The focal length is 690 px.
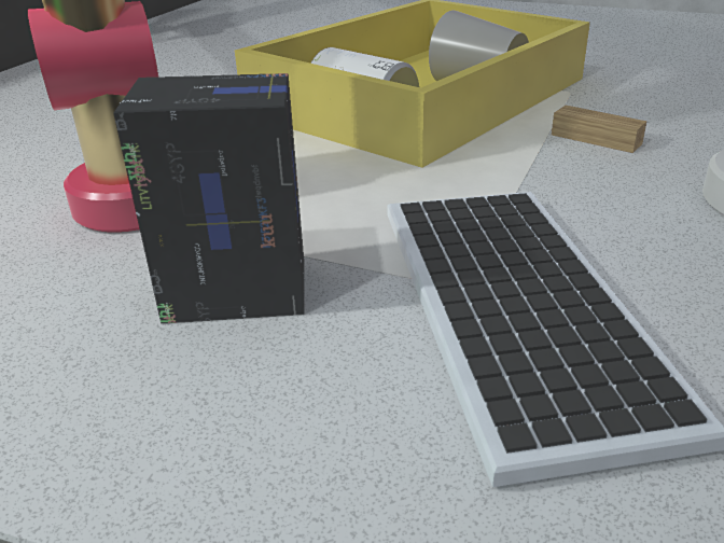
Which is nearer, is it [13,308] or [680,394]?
[680,394]

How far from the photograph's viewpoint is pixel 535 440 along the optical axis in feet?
1.157

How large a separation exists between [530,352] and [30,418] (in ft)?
0.946

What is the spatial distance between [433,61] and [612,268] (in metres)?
0.442

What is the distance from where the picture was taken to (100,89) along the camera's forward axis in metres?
0.538

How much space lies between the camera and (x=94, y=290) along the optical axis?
51.4 cm

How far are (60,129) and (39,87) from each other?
179mm

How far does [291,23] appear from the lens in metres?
1.243

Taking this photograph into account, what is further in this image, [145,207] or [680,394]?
[145,207]

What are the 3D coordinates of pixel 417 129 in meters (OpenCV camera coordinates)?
(0.054, -0.137, 0.670)

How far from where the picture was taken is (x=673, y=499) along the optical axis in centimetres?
33.5

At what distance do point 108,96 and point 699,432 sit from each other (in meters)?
0.472

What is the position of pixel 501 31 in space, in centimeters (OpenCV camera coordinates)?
(16.7, -28.7, 82.2)

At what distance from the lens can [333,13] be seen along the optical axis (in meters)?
1.309

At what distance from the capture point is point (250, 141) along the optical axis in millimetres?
412

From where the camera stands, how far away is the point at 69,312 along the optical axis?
1.610 feet

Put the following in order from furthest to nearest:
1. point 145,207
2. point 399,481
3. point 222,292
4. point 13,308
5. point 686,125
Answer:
point 686,125 → point 13,308 → point 222,292 → point 145,207 → point 399,481
